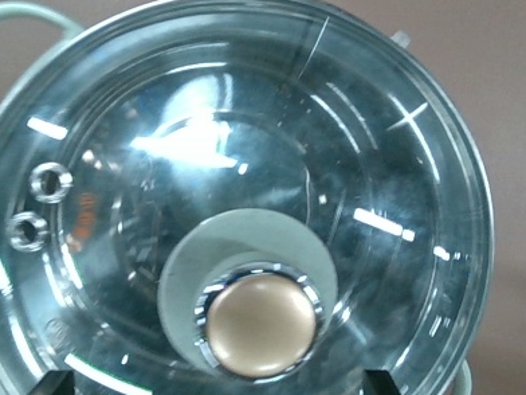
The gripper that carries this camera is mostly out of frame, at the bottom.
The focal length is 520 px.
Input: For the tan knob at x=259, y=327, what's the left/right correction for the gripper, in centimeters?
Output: Looks like 1.3 cm to the right.
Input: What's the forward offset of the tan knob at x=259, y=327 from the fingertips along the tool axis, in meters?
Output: It's 0.009 m.
